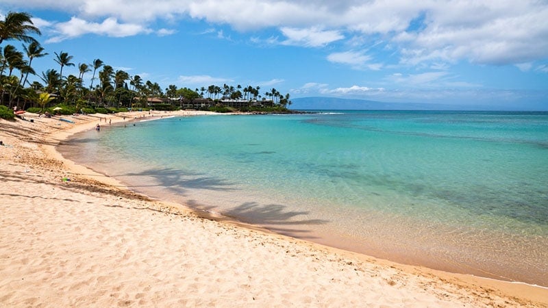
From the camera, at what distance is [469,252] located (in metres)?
7.95

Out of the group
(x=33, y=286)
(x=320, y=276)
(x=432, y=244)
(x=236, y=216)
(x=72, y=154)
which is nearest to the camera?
(x=33, y=286)

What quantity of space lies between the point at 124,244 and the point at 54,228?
1.61 m

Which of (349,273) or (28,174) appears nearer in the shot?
(349,273)

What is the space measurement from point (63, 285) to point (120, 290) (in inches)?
30.1

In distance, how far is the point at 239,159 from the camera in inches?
870

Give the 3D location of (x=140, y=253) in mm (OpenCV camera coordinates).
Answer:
(-2484, 1858, 5906)

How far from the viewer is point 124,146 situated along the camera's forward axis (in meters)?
27.2

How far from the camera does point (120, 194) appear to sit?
11352 millimetres

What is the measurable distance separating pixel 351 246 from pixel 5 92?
61.0m

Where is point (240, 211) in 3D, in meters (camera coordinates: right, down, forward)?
(-1.18, 1.99, 11.00)

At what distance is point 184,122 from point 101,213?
2544 inches

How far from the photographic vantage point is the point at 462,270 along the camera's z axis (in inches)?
279

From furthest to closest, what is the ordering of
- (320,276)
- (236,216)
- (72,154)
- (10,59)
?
(10,59)
(72,154)
(236,216)
(320,276)

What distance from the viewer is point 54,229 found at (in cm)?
649

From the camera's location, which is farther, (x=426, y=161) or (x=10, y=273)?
(x=426, y=161)

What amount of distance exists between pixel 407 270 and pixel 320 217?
391 centimetres

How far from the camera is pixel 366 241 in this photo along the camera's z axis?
8.53 m

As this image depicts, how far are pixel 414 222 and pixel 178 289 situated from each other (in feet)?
26.2

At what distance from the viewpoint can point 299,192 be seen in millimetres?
13352

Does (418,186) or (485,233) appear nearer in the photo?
(485,233)

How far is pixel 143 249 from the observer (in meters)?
6.14

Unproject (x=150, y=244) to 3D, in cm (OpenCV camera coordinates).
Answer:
(-251, 184, 643)
